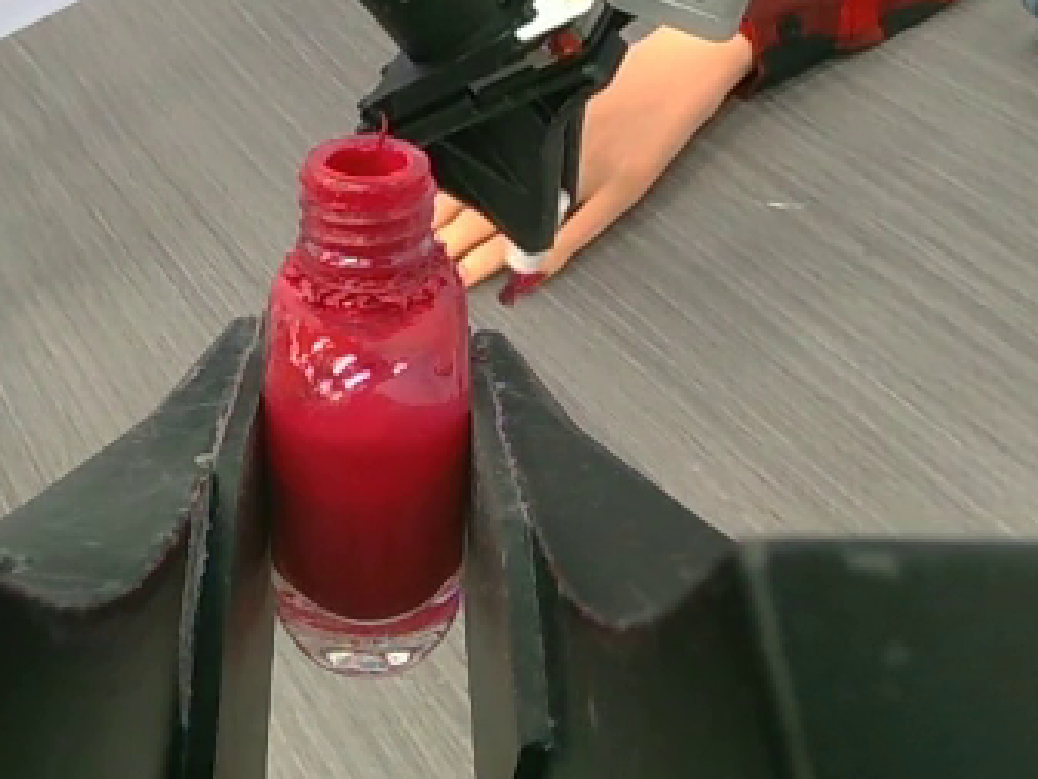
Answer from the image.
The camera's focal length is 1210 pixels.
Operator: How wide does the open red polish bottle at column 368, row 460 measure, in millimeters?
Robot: 19
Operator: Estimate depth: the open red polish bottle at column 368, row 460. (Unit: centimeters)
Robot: 10.9
